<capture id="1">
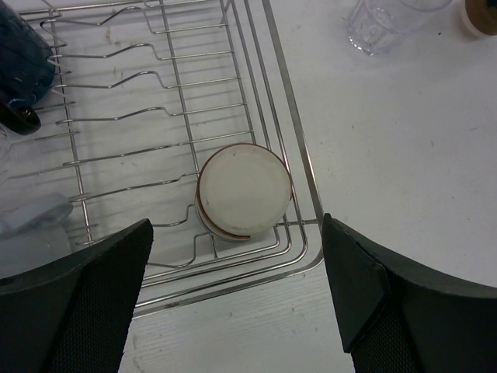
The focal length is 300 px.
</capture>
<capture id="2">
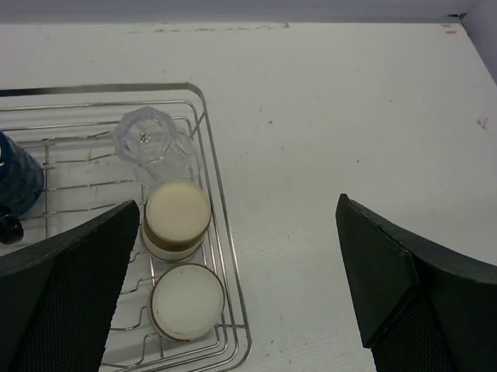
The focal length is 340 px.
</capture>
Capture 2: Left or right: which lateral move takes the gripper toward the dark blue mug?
left

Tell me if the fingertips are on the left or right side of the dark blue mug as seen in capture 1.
right

